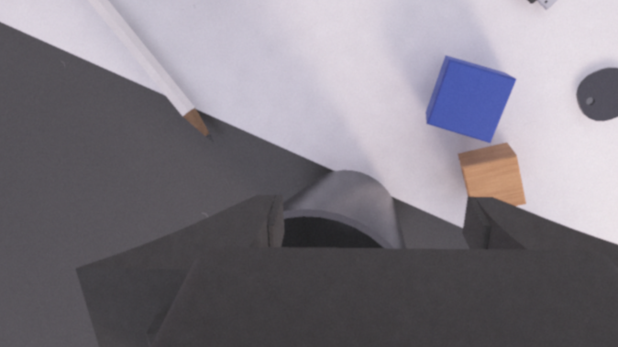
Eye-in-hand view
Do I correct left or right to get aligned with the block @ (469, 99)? right
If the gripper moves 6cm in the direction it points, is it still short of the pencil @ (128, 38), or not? yes
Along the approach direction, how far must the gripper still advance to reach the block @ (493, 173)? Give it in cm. 7.8cm
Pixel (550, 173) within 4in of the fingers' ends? no
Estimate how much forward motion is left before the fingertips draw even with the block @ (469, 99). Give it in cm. 8.0cm
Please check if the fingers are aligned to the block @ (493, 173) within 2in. no
